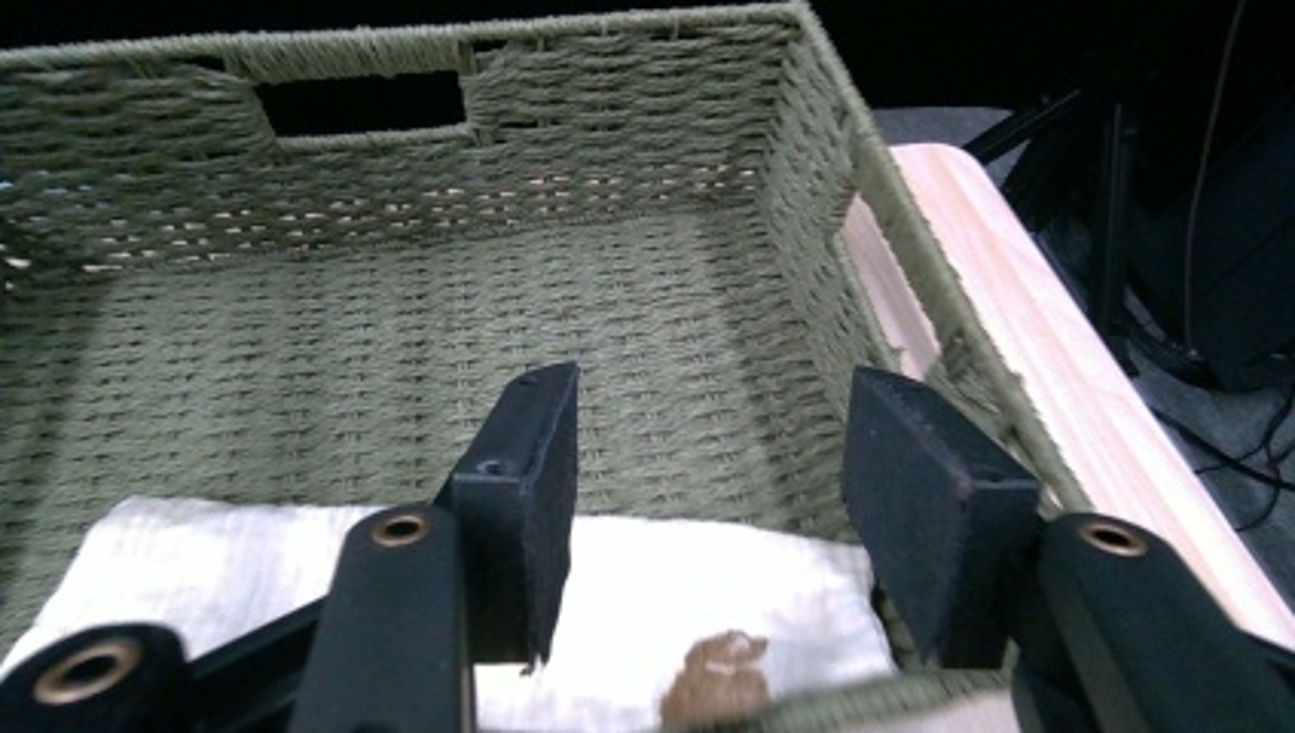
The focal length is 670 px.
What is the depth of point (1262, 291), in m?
1.026
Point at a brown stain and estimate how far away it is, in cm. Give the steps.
Location: (716, 694)
Edge pixels: (677, 679), (763, 675)
Apparent size = sqrt((763 - 677)^2 + (679 - 675)^2) = 86 px
Actual size: about 2.8 cm
Distance = focal length * actual size / apparent size = 670 * 2.8 / 86 = 21.8 cm
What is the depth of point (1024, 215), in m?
1.324
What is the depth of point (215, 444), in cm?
28.4
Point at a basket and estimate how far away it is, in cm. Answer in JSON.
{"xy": [285, 297], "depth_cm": 32.7}
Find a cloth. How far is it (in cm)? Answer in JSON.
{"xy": [716, 621], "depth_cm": 23.2}
